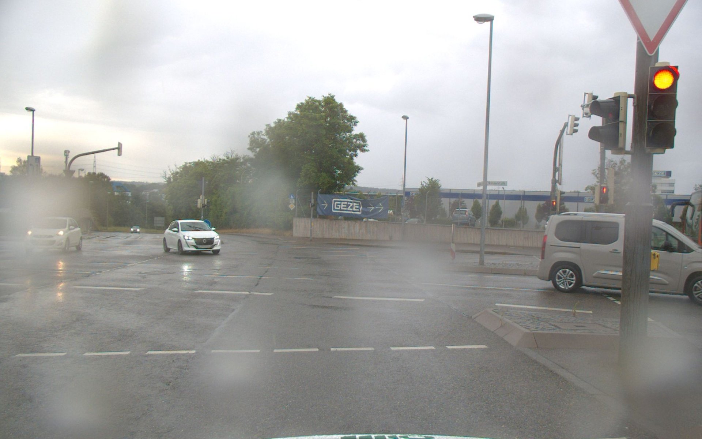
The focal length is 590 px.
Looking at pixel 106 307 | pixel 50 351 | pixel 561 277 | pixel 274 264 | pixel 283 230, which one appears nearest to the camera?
pixel 50 351

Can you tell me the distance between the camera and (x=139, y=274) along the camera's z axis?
16.0 m

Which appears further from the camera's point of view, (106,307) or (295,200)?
(295,200)

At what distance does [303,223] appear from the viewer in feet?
152

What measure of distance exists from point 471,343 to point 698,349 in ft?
9.37

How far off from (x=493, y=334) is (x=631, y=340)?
184 cm

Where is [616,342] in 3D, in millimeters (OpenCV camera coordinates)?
(3160, 1466, 7168)

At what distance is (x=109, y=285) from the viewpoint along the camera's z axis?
1356 centimetres

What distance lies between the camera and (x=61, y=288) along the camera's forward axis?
42.6ft

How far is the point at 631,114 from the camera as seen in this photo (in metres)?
6.30

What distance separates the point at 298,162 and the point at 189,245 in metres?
25.5

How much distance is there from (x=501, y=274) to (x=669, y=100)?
466 inches

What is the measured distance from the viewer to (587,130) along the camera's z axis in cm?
659

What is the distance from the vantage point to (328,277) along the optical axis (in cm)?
1548

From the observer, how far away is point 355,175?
5263cm

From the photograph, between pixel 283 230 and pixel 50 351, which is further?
pixel 283 230

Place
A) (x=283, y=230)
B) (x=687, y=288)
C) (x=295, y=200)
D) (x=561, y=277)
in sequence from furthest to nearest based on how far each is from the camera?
(x=283, y=230)
(x=295, y=200)
(x=561, y=277)
(x=687, y=288)

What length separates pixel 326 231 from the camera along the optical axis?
44.6 meters

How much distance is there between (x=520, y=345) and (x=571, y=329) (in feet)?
2.90

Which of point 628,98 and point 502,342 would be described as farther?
point 502,342

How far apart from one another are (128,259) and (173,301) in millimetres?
12492

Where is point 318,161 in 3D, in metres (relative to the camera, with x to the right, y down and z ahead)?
(-3.19, -4.29, 48.89)

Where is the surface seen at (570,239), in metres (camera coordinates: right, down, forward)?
(5.02, 0.53, 13.83)
